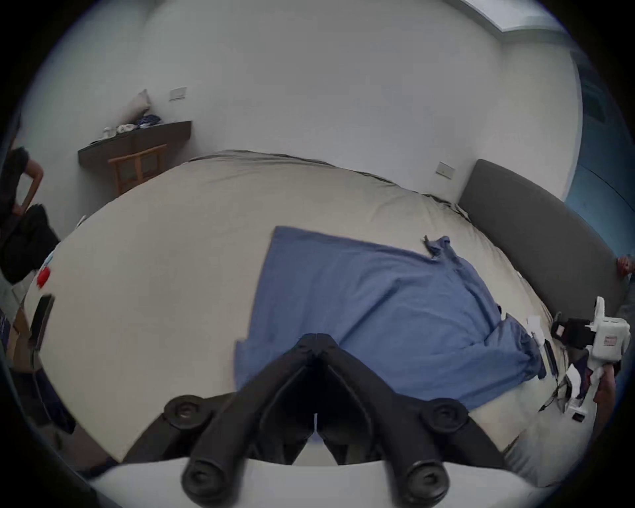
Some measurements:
Input: Can you tell how far the surface at (386, 110) is from the camera?
Options: 775 mm | 1094 mm | 1546 mm
Output: 775 mm
Input: Which lies at the greater depth: the surface at (299, 187) or the surface at (250, 241)?
Options: the surface at (250, 241) | the surface at (299, 187)
Output: the surface at (299, 187)
Input: What distance separates the surface at (161, 311) from the camera?
Options: 384 mm | 841 mm | 175 mm | 1842 mm
Output: 175 mm
Input: What depth does the camera see the surface at (323, 195) at?
Options: 2916 mm | 437 mm | 823 mm | 1549 mm
Output: 437 mm
Input: Estimate the camera's range to the surface at (184, 231).
Options: 168 mm | 262 mm
Output: 262 mm
Input: is the camera less than 200 mm away from the surface at (233, 155)
Options: No | Yes
Output: No
Input: If I drew a straight line from the surface at (233, 155) to the surface at (323, 195), how long would it be?
Options: 312 mm | 681 mm
Output: 312 mm
Input: What is the direct line distance between the surface at (250, 241) and the surface at (386, 110)?
Options: 556 mm | 1017 mm
Output: 1017 mm
